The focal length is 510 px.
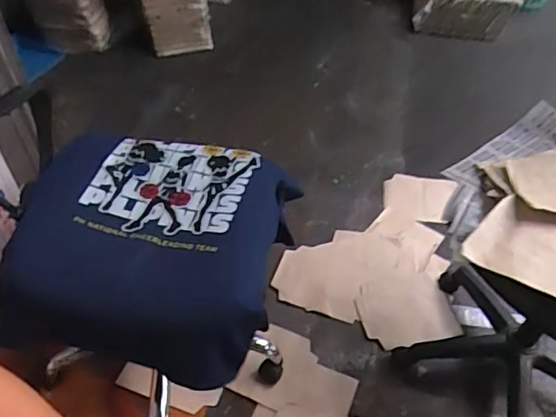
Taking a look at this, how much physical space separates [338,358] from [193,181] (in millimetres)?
692

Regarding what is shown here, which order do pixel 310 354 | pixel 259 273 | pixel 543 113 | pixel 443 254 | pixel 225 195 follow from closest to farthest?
pixel 259 273
pixel 225 195
pixel 543 113
pixel 310 354
pixel 443 254

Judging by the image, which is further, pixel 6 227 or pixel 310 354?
pixel 310 354

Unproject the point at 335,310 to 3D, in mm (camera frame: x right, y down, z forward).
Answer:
(179, 318, 1612)

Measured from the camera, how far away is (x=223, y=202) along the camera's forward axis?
1138 mm

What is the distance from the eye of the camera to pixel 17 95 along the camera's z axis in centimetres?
112.9

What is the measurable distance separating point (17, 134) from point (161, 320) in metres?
0.858

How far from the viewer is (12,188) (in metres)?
1.257

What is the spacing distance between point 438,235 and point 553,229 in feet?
2.984

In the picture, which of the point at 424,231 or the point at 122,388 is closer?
the point at 122,388

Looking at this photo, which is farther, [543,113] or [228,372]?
[543,113]

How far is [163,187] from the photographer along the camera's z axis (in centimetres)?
117.7

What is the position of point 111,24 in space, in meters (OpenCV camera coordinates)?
(-0.852, -0.939, 2.617)

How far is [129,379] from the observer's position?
1.384m

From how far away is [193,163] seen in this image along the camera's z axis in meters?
1.246

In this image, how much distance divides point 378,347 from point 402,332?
0.281 ft

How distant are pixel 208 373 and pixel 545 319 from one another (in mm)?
824

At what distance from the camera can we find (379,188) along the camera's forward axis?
2.051 metres

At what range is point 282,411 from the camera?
1.370m

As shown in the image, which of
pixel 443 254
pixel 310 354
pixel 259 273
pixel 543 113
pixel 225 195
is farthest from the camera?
pixel 443 254

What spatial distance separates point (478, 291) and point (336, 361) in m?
0.495

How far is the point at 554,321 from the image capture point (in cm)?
123.5

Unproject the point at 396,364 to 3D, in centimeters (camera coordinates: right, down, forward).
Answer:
(33.5, 44.2, 145.8)
